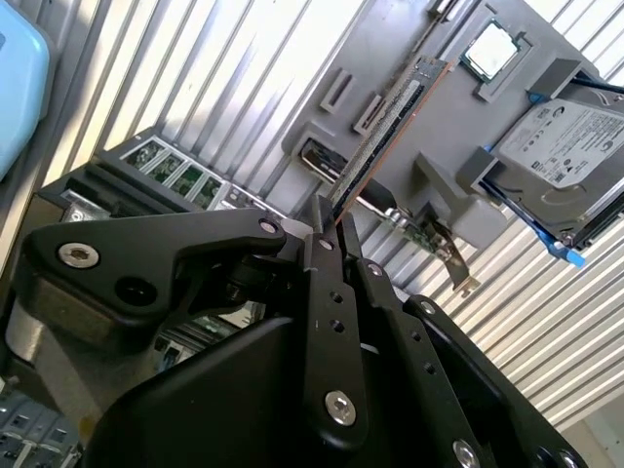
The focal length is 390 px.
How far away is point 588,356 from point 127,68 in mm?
633

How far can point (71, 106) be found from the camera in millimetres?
362

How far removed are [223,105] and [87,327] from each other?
0.33m

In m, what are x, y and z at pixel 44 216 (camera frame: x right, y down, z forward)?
(-0.159, -0.010, 0.228)

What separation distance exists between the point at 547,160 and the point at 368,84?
0.526 feet

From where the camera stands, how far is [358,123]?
0.34m

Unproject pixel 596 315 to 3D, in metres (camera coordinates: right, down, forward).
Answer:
(0.351, 0.101, 0.469)

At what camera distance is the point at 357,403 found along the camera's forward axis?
6.6 centimetres

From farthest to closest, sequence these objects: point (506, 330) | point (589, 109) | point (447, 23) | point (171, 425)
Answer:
point (506, 330)
point (447, 23)
point (589, 109)
point (171, 425)

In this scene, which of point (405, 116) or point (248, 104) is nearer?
point (405, 116)

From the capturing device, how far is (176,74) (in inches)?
13.70

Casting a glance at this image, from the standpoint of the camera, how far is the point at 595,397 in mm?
535

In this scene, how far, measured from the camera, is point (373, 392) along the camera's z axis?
0.08 m

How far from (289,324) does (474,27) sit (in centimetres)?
32.8

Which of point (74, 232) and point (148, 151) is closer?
point (74, 232)

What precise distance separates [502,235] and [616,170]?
18.0 centimetres

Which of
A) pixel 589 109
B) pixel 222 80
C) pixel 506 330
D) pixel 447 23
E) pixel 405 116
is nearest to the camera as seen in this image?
pixel 405 116

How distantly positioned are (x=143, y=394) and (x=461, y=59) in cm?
35.4

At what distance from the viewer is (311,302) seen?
0.09 m

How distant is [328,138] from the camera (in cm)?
36.7

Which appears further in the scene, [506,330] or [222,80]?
[506,330]

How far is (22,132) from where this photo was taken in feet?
1.09

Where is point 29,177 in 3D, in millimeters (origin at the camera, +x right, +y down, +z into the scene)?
(-291, -57, 395)
